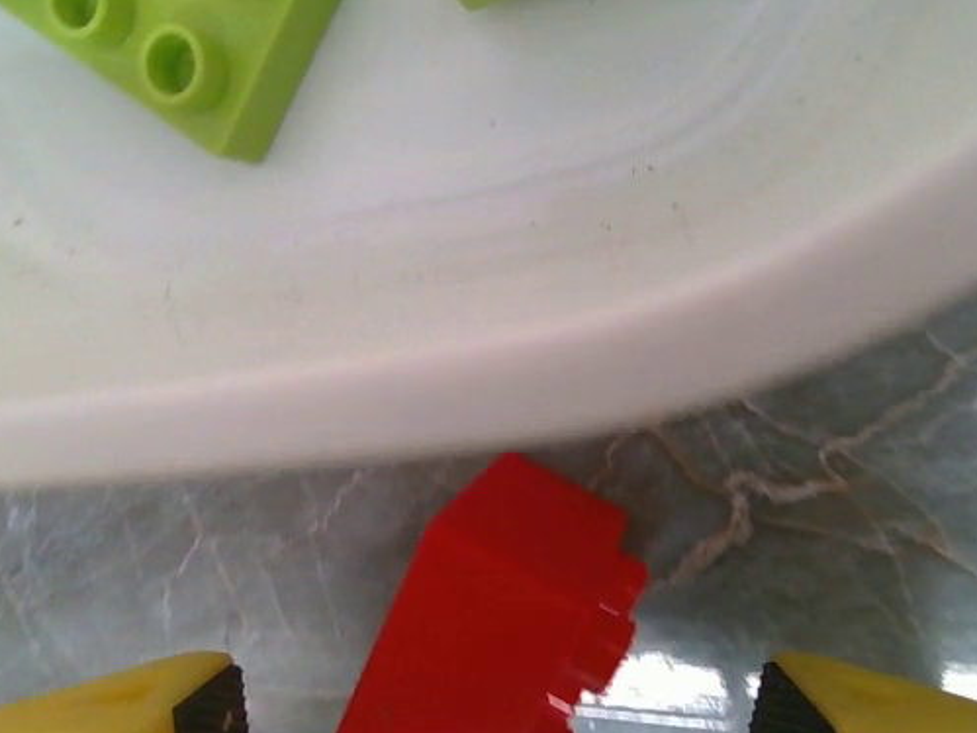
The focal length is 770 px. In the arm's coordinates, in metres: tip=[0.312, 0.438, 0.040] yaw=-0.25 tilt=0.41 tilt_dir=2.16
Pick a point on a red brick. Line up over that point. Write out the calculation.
Red brick: pixel (478, 718)
Spot straight below the gripper: (498, 687)
Offset right in the image ≈ 0.001 m
Offset up in the image ≈ 0.003 m
Image right, in the arm's axes = (cos(yaw), sin(yaw)) = (cos(-0.25), sin(-0.25)) = (0.969, -0.247)
Image up, in the arm's axes = (-sin(yaw), cos(yaw)) = (0.247, 0.969)
Move = offset right * image right + offset up * image up = 0.001 * (0.969, -0.247) + 0.003 * (0.247, 0.969) = (0.002, 0.003) m
Goal = tip + move = (0.312, 0.438) + (0.002, 0.003) = (0.314, 0.441) m
Distance to move = sqrt(0.002^2 + 0.003^2) = 0.004 m
Lined up already (within 0.02 m)? 0.004 < 0.02, so yes
